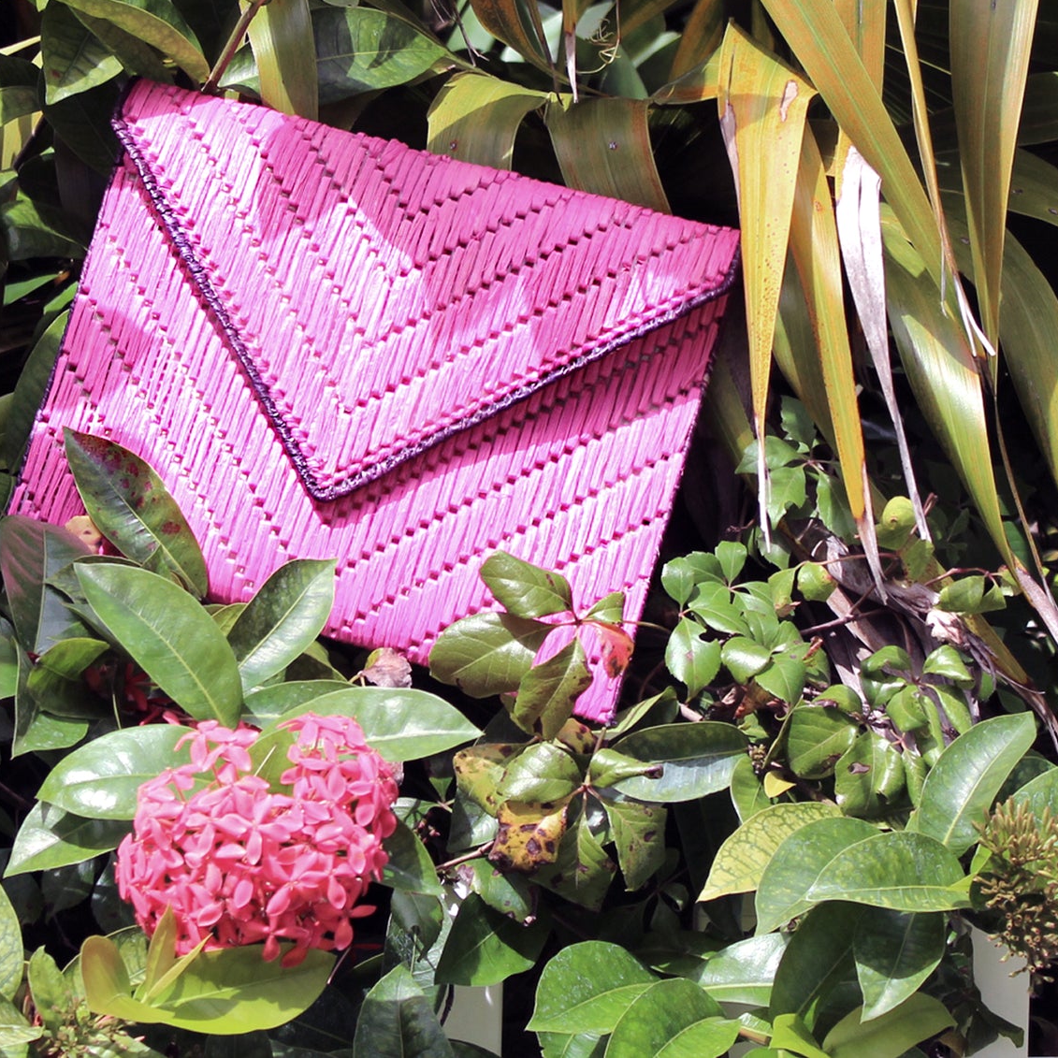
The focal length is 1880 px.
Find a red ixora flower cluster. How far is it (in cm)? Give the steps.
Position in the image: (262, 839)
Edges: (120, 895), (397, 787)
Size in pixels = sqrt((397 - 120)**2 + (895 - 787)**2) = 297 px
Physical size ~ 11.2 cm
Depth = focal length * physical size / size in pixels = 1880 * 11.2 / 297 = 70.9 cm
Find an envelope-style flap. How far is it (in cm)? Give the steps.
Position in the image: (395, 274)
Edges: (153, 212), (720, 291)
Size in pixels = sqrt((720 - 153)**2 + (291 - 212)**2) = 572 px
Physical size ~ 26.6 cm
Depth = focal length * physical size / size in pixels = 1880 * 26.6 / 572 = 87.4 cm
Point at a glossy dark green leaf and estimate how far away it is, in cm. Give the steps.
Position in the image: (397, 719)
Edges: (294, 708), (473, 736)
Size in pixels = sqrt((473 - 294)**2 + (736 - 708)**2) = 181 px
Physical size ~ 7.6 cm
Depth = focal length * physical size / size in pixels = 1880 * 7.6 / 181 = 78.9 cm
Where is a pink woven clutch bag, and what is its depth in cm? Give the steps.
Position in the image: (380, 364)
Edges: (77, 297), (688, 431)
Size in pixels = sqrt((688 - 77)**2 + (431 - 297)**2) = 626 px
Physical size ~ 29.0 cm
Depth = focal length * physical size / size in pixels = 1880 * 29.0 / 626 = 87.1 cm
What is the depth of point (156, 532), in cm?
86.2
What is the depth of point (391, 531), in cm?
87.1
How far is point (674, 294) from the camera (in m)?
0.839
